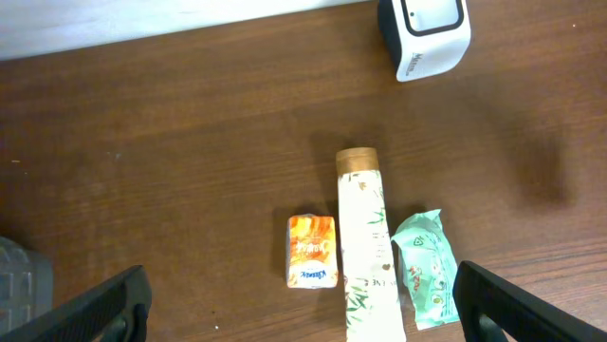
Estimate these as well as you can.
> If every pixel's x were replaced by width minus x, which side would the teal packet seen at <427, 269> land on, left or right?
left
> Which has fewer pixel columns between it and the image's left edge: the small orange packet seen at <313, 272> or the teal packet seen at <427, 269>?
the small orange packet
